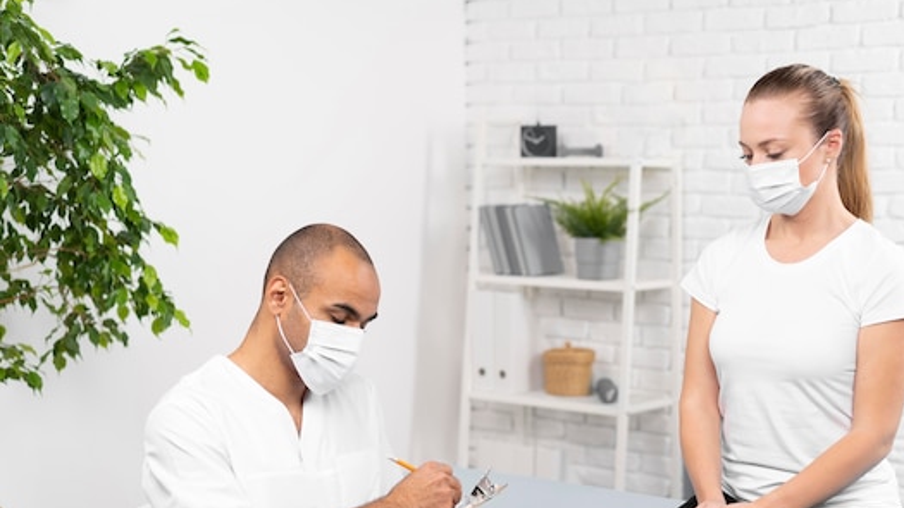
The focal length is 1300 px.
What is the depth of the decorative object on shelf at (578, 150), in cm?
376.0
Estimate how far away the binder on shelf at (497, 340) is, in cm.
382.8
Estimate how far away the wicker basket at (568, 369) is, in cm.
376.4
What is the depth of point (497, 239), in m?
3.779
